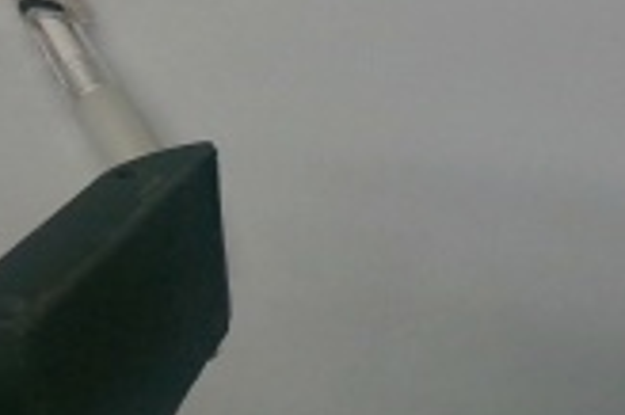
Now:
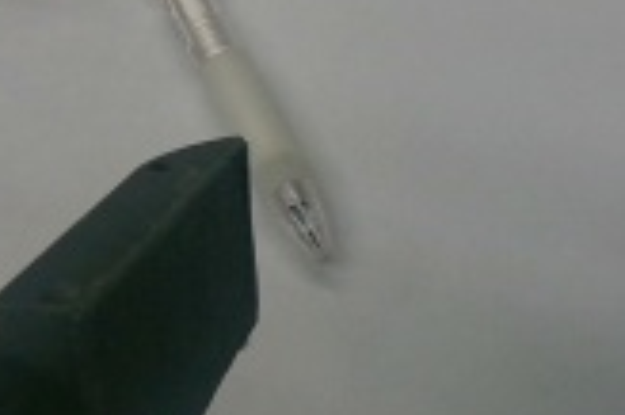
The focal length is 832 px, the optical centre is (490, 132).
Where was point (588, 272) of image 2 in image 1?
[463, 259]
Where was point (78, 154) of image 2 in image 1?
out of view
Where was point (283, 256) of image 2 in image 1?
hidden
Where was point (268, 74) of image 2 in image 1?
[146, 107]
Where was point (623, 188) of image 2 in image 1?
[493, 175]
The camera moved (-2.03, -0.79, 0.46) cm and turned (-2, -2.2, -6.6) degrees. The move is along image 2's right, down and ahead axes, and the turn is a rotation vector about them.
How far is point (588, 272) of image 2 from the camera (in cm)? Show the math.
Match in image 1: (463, 259)
Lens distortion: small
Corrected for the turn = (463, 259) rotated by (2, 2.2, 6.6) degrees = (482, 227)
Shift in x = 482 - 588 = -106 px
Pixels from centre = 482 - 490 = -8 px
Depth = (focal length · move right - pixels from centre · move ahead) / shift = (832 · (-2.03) - (-8) · 0.46) / (-106) = (-1688.96 - (-3.68)) / (-106) = -1685.28 / (-106) = 15.9 cm
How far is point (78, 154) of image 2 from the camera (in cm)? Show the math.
Match in image 1: out of view, so can't triangulate
Estimated depth ≈ 18.1 cm
